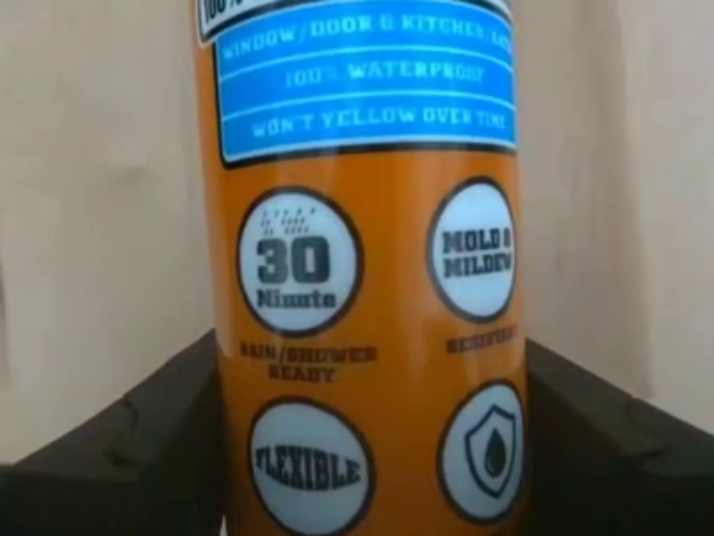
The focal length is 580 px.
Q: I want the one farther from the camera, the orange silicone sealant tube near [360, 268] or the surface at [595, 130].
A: The surface at [595, 130]
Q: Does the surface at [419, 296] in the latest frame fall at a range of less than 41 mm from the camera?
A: Nope
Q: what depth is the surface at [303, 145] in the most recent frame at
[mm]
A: Roughly 67 mm
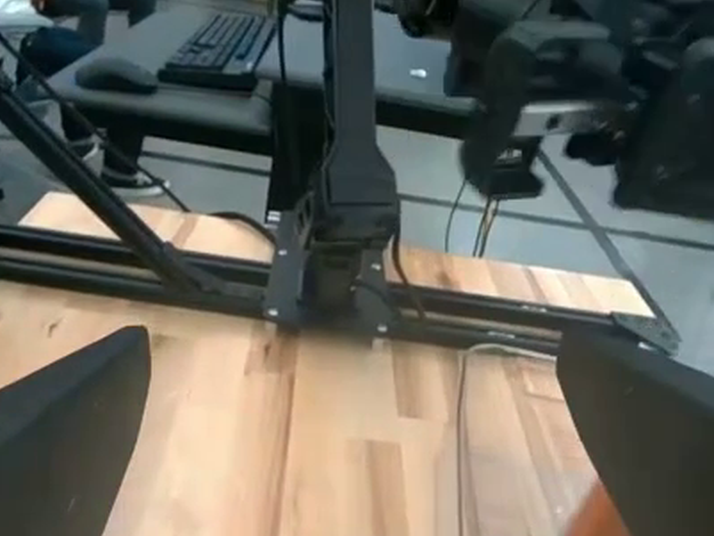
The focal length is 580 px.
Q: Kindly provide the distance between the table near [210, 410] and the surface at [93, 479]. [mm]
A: Roughly 410 mm
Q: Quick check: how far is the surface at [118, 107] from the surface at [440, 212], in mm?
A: Roughly 2165 mm
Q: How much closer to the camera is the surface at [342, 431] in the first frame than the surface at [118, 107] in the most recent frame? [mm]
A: 730 mm
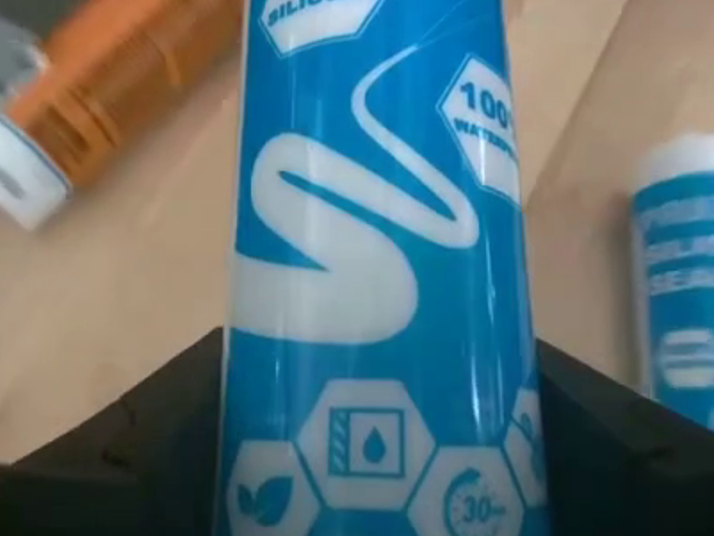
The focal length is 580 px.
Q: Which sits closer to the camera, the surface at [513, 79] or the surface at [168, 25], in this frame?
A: The surface at [168, 25]
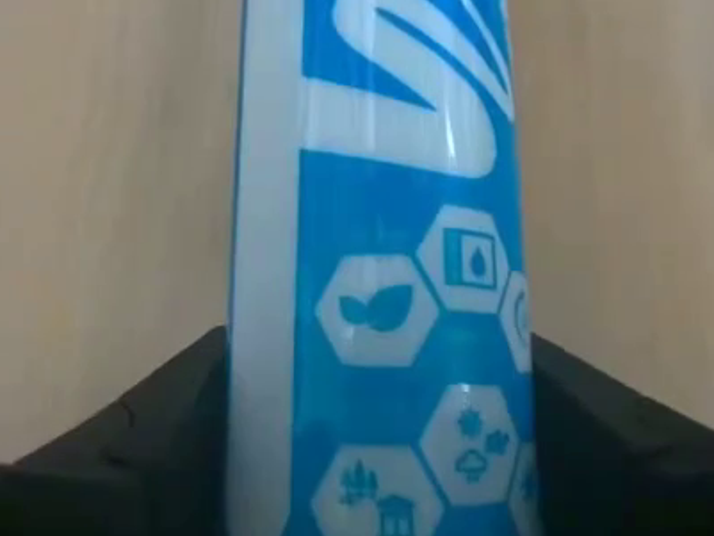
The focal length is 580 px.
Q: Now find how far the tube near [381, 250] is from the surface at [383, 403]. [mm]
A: Roughly 20 mm
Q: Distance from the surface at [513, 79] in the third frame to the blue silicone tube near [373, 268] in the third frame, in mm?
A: Roughly 234 mm
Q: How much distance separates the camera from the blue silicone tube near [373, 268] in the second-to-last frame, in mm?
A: Roughly 76 mm
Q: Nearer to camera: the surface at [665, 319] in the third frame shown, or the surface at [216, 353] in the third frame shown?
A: The surface at [216, 353] in the third frame shown
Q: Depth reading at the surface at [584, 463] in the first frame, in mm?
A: Roughly 73 mm
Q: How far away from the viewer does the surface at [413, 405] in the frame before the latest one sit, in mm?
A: Roughly 71 mm
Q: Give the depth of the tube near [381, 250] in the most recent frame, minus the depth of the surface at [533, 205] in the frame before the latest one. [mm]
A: -182 mm
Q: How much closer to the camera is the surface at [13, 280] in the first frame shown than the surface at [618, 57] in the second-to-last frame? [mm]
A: 155 mm
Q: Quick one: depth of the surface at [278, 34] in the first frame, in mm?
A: Roughly 67 mm
